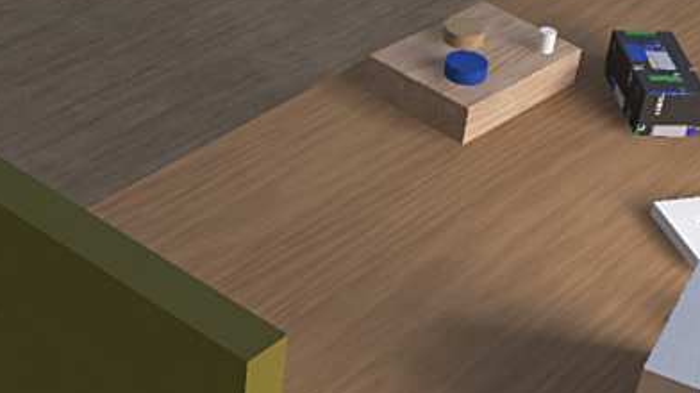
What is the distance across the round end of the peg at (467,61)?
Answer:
42mm
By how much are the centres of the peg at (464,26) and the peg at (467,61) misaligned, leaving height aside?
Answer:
70mm
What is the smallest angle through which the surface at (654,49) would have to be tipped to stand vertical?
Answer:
90 degrees
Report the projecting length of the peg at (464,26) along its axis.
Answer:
15mm
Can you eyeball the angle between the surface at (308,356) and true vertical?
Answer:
90 degrees
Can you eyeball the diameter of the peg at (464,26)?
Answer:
41mm
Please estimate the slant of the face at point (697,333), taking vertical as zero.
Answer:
90 degrees
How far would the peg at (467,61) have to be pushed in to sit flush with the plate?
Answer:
15mm
